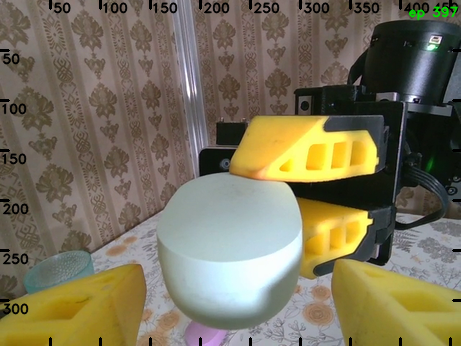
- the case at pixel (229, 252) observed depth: 6.1 cm
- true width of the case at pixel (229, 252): 3.5 cm
